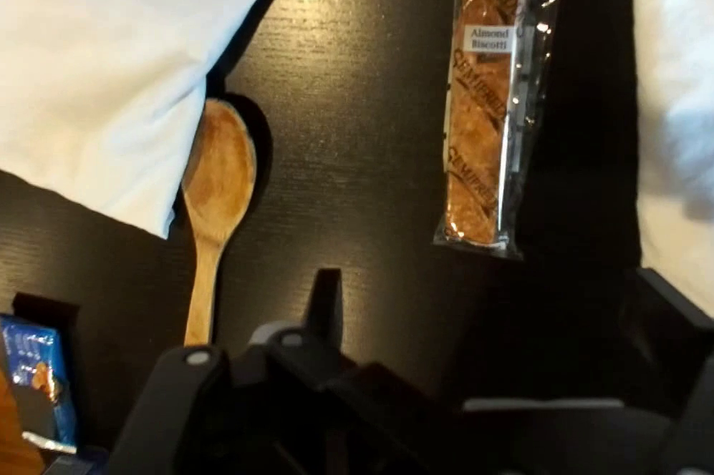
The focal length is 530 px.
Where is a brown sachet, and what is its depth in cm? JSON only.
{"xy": [481, 124], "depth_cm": 23.0}
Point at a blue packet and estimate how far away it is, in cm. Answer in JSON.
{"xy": [40, 378], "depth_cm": 39.5}
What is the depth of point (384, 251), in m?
0.29
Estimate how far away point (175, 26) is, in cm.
23.7
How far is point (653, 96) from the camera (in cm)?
21.6
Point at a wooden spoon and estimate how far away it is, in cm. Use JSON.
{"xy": [218, 168], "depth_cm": 28.6}
